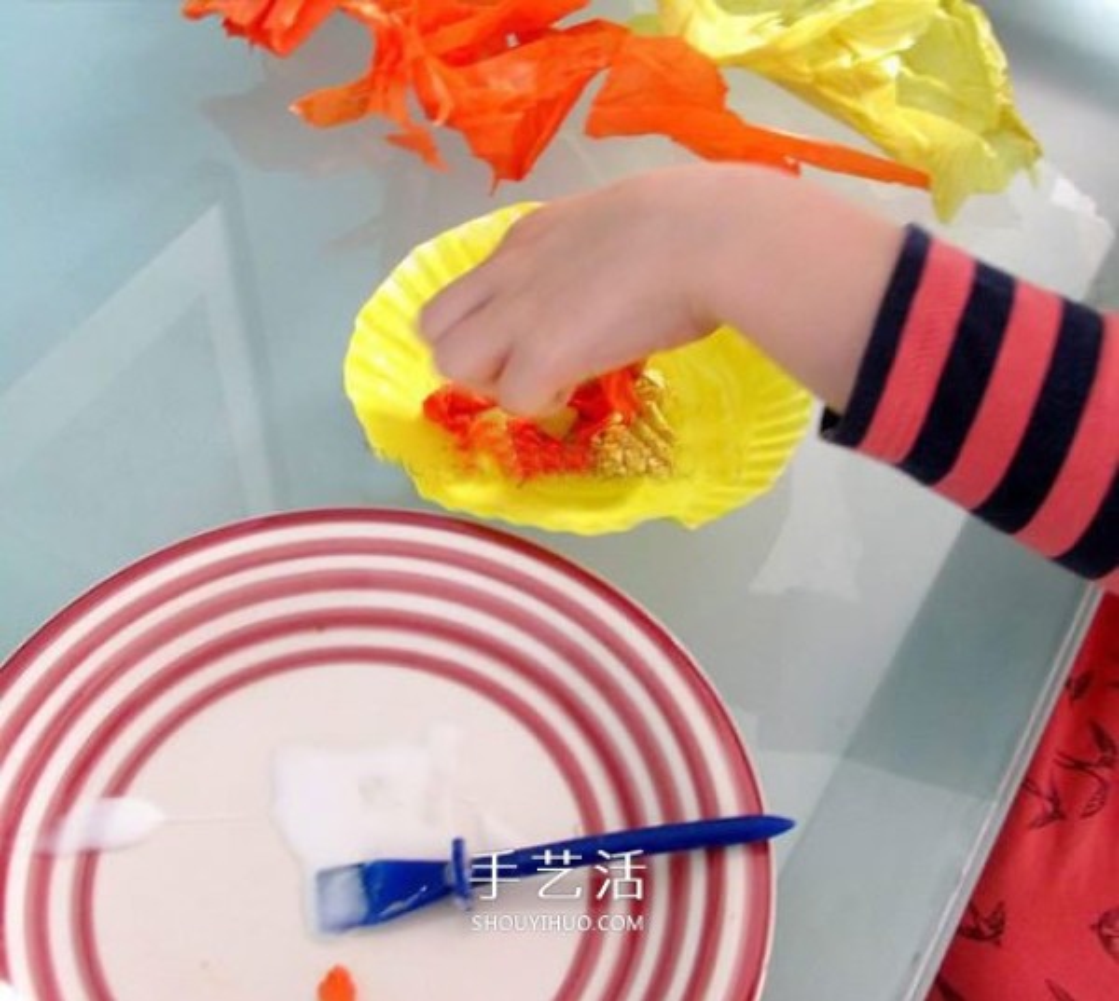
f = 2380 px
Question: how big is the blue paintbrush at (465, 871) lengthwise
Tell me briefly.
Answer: I'd put the blue paintbrush at (465, 871) at 155 mm.

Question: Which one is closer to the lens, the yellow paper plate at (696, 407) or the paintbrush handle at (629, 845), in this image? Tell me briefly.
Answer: It looks like the paintbrush handle is nearer.

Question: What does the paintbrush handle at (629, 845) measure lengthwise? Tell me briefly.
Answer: It's about 104 mm long.

